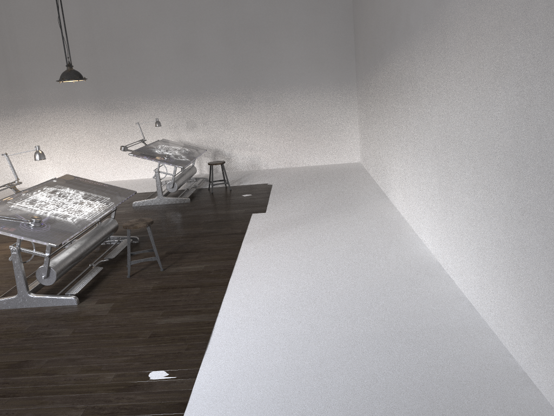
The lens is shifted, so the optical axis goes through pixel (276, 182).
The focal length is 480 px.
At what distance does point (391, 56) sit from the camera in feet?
20.2

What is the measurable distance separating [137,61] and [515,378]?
928 centimetres

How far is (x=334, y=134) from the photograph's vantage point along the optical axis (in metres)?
10.3

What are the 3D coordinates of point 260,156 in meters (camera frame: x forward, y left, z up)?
(10.45, 0.36, 0.58)

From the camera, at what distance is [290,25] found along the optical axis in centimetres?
985

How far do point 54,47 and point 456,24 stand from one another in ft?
29.7

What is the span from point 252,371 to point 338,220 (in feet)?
11.1

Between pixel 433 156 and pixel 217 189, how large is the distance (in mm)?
5023

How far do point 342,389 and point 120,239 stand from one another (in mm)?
4009

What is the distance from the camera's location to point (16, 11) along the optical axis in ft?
32.9

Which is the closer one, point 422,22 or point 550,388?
point 550,388

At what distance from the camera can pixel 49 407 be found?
292 centimetres

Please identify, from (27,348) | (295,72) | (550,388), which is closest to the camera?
(550,388)

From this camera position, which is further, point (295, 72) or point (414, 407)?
point (295, 72)

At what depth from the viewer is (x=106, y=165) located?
10.6m

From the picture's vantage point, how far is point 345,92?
1009cm

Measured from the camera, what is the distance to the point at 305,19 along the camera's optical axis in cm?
982

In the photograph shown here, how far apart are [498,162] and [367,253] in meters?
2.21

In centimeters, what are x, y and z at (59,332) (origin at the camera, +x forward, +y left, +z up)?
(386, 175, -121)

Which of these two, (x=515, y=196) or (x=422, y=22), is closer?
(x=515, y=196)

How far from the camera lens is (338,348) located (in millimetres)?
3293

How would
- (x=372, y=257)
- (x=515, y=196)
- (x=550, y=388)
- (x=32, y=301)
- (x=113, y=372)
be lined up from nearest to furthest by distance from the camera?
(x=550, y=388)
(x=515, y=196)
(x=113, y=372)
(x=32, y=301)
(x=372, y=257)

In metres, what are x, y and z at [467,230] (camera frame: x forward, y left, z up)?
(3.73, -1.48, -0.37)
